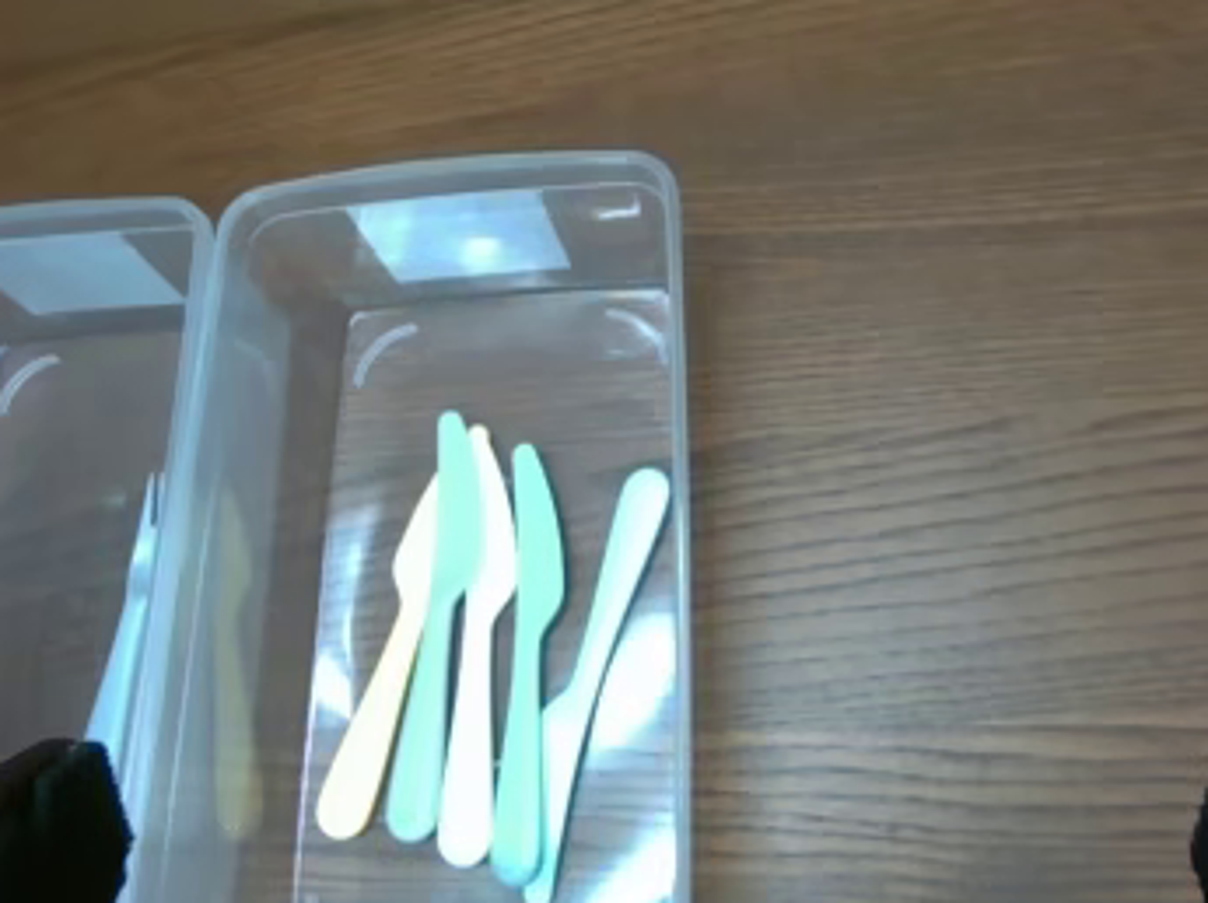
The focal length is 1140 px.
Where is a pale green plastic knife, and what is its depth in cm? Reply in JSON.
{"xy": [418, 771], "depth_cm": 45.1}
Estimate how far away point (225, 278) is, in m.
0.44
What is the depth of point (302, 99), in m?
0.60
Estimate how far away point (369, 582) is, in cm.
48.9
